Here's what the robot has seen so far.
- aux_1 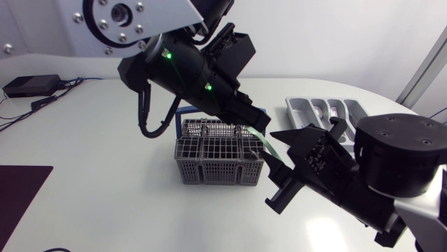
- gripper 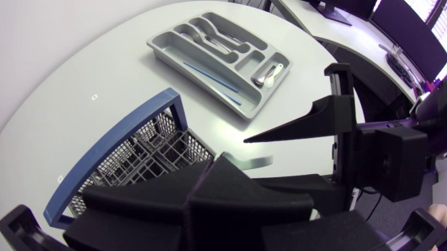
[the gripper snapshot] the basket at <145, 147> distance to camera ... 24.1 centimetres.
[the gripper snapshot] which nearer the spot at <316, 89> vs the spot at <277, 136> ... The spot at <277, 136>.
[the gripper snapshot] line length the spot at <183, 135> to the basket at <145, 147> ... 5.8 centimetres.
